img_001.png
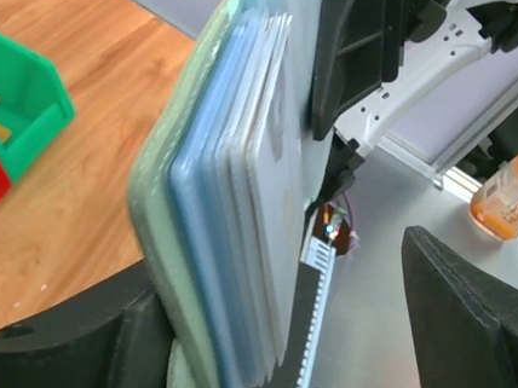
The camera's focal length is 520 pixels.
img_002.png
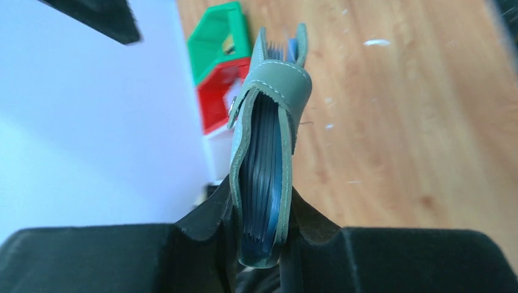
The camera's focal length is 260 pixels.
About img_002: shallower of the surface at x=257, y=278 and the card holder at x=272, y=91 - The card holder at x=272, y=91
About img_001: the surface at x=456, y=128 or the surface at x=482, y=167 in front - The surface at x=456, y=128
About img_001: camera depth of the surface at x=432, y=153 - 93.3 centimetres
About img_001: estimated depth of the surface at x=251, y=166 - 8.4 centimetres
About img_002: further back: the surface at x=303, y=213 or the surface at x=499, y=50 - The surface at x=499, y=50
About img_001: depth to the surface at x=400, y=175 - 88.5 centimetres
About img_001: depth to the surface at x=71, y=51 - 69.2 centimetres
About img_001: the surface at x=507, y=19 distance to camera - 51.2 centimetres
